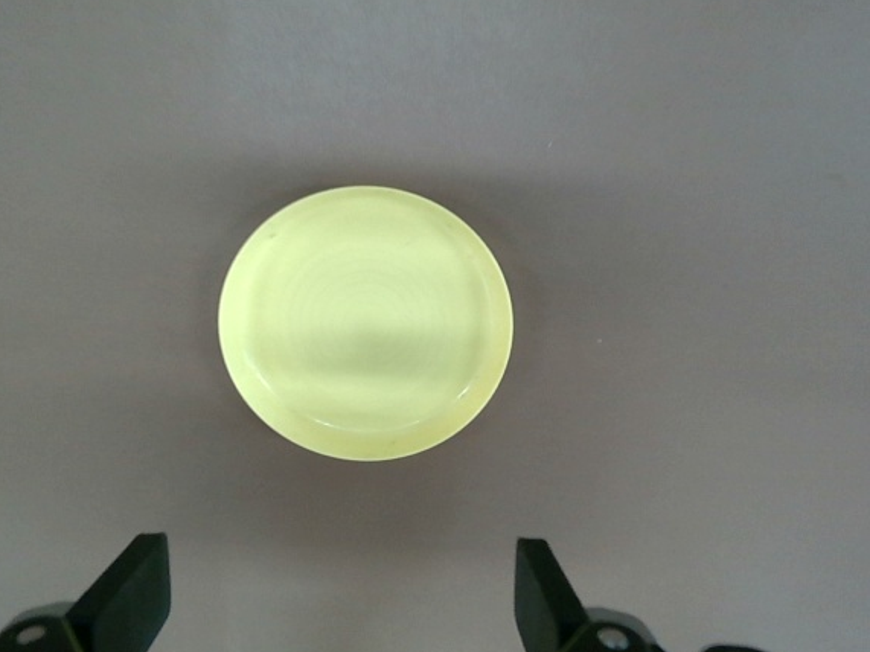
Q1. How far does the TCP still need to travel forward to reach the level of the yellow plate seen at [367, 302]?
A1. 0.228 m or so.

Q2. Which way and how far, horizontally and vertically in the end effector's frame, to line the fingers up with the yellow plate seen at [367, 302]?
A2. The gripper should go 0.001 m right and 0.056 m up.

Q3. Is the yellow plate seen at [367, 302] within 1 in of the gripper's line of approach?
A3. No.

